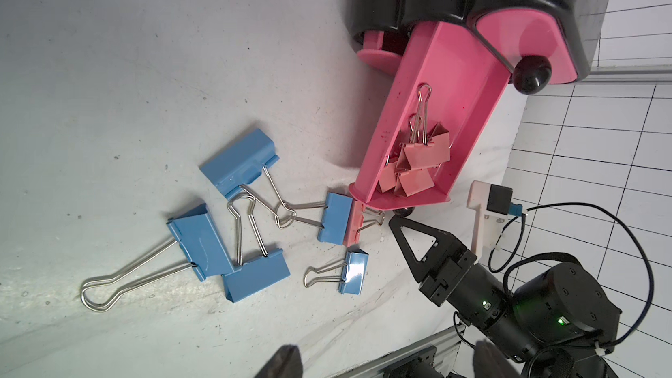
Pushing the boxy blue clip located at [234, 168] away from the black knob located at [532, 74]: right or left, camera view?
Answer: Left
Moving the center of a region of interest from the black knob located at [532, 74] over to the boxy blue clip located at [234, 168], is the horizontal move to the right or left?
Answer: Left
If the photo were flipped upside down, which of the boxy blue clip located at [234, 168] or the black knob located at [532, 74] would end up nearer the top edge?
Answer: The boxy blue clip
